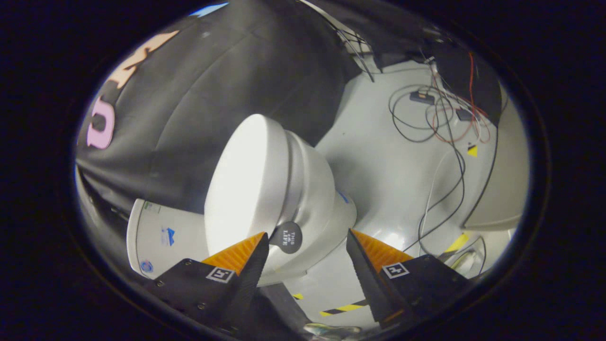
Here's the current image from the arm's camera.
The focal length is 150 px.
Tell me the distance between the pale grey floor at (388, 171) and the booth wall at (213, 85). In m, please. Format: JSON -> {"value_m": 0.781}
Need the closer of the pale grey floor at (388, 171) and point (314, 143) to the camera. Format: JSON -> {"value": "pale grey floor at (388, 171)"}
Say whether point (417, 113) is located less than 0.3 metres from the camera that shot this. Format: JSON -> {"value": false}
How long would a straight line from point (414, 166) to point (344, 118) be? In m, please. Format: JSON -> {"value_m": 0.485}
